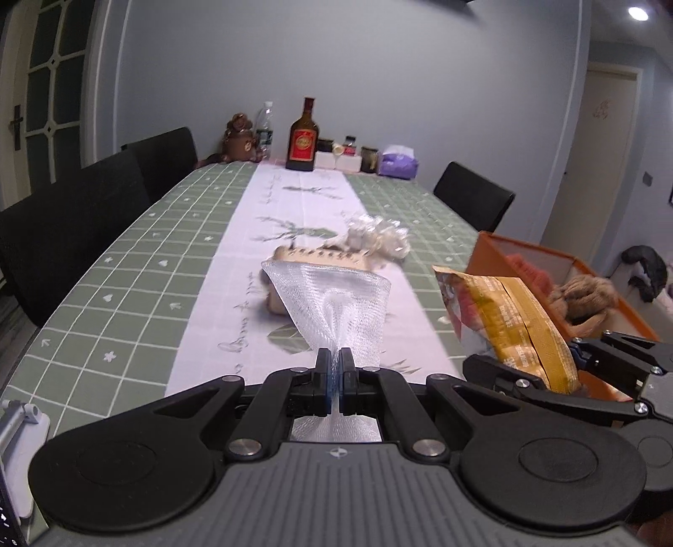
* **3D distance between the point at (84, 270) and the green checked cloth at pixel (126, 269) (millimetres):** 83
* **distance from camera to the purple tissue pack (millimetres):** 1115
